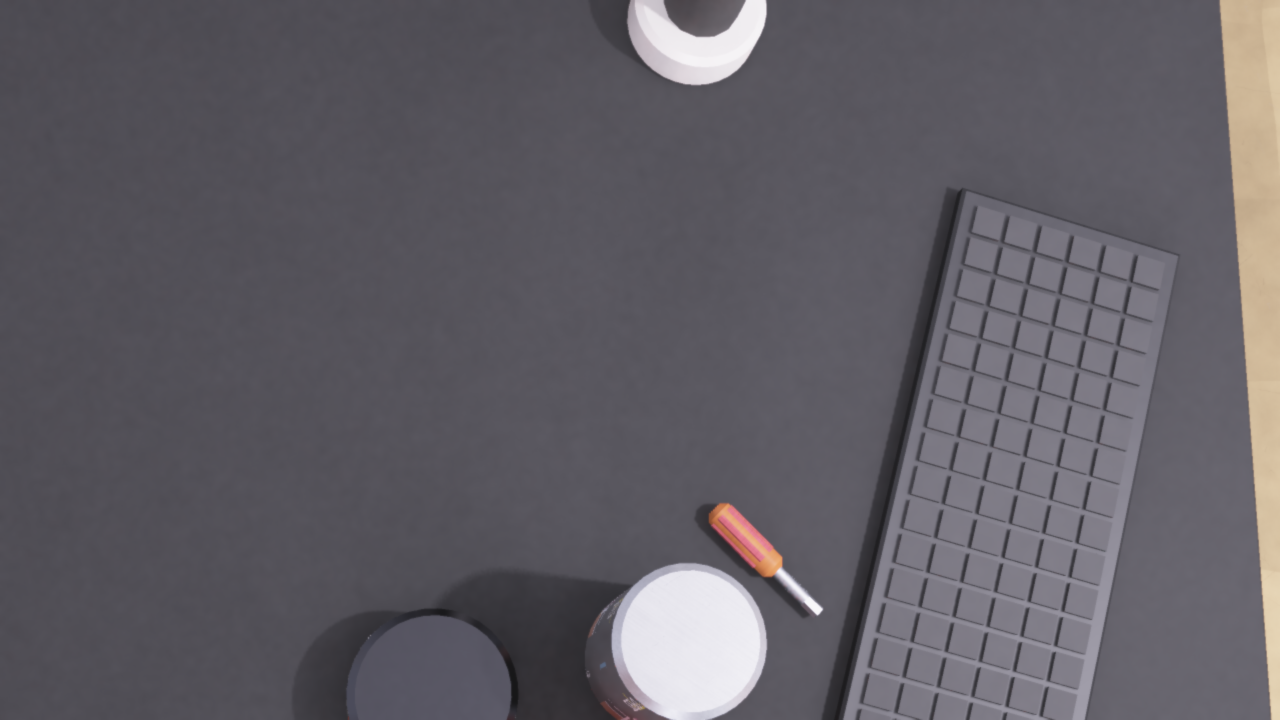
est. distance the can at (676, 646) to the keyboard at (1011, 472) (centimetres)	24.3
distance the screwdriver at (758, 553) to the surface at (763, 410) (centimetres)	8.1
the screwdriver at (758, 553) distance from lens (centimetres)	105.6
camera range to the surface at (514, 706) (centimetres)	100.2
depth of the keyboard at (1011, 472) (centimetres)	108.5
